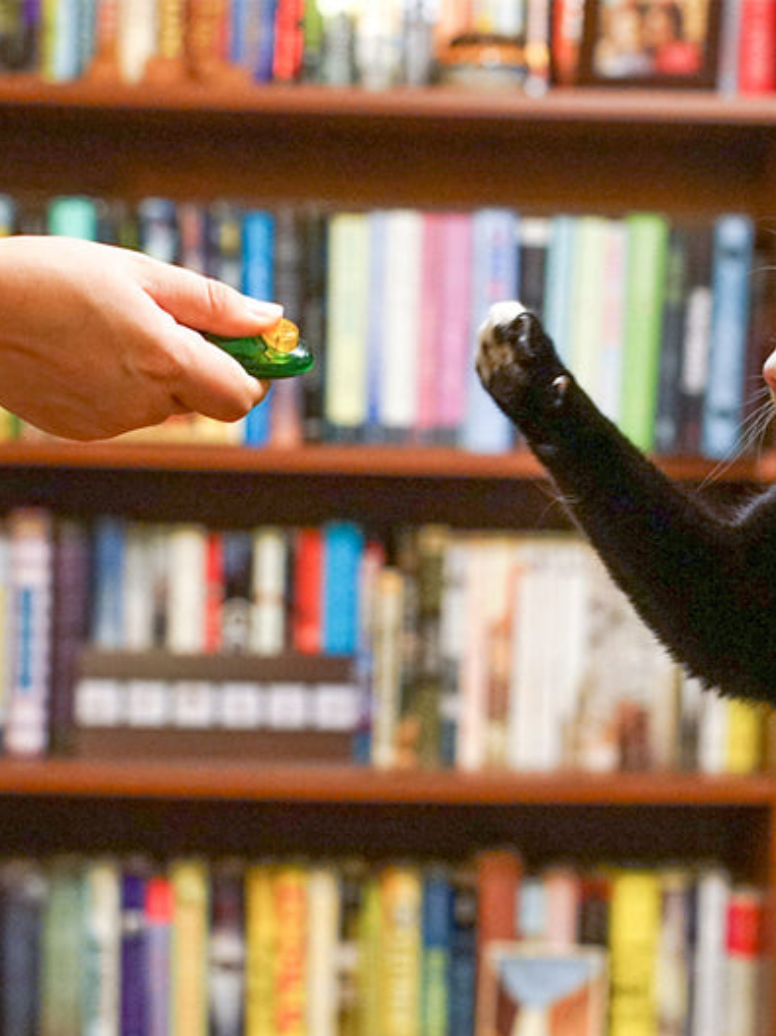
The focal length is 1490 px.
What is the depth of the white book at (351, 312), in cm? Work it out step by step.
Edges: (349, 214), (345, 433)
Real size ~ 24.0 cm
Size in the image = sqrt((349 - 345)**2 + (433 - 214)**2) = 219 px
Distance = focal length * real size / size in the image = 1490 * 24.0 / 219 = 163.3 cm
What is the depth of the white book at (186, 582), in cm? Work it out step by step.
Edges: (187, 526), (186, 653)
Real size ~ 14.1 cm
Size in the image = sqrt((187 - 186)**2 + (653 - 526)**2) = 127 px
Distance = focal length * real size / size in the image = 1490 * 14.1 / 127 = 165.4 cm
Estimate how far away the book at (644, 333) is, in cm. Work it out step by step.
Edges: (649, 215), (638, 446)
Real size ~ 25.6 cm
Size in the image = sqrt((649 - 638)**2 + (446 - 215)**2) = 231 px
Distance = focal length * real size / size in the image = 1490 * 25.6 / 231 = 165.1 cm
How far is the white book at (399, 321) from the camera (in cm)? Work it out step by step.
Edges: (404, 212), (397, 430)
Real size ~ 24.0 cm
Size in the image = sqrt((404 - 397)**2 + (430 - 212)**2) = 218 px
Distance = focal length * real size / size in the image = 1490 * 24.0 / 218 = 164.0 cm
